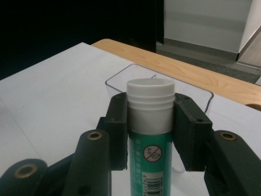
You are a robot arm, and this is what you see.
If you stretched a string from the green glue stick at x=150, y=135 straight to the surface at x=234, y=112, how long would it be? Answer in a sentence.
Measured point to point, the green glue stick at x=150, y=135 and the surface at x=234, y=112 are 273 mm apart.

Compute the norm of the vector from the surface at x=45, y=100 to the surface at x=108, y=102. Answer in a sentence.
The distance from the surface at x=45, y=100 to the surface at x=108, y=102 is 147 mm.

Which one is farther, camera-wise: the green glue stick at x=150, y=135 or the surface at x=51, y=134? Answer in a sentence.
Of the green glue stick at x=150, y=135 and the surface at x=51, y=134, the one farther from the camera is the surface at x=51, y=134.

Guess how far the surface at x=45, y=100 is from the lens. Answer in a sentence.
Measured from the camera, the surface at x=45, y=100 is 400 mm away.

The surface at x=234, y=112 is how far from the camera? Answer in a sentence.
Looking through the camera, the surface at x=234, y=112 is about 303 mm away.

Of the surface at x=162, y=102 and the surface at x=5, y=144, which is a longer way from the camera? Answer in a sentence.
Given the surface at x=162, y=102 and the surface at x=5, y=144, the farther one from the lens is the surface at x=5, y=144.

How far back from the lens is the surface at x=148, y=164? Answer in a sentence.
Along the camera's viewing axis, the surface at x=148, y=164 is 92 mm out.

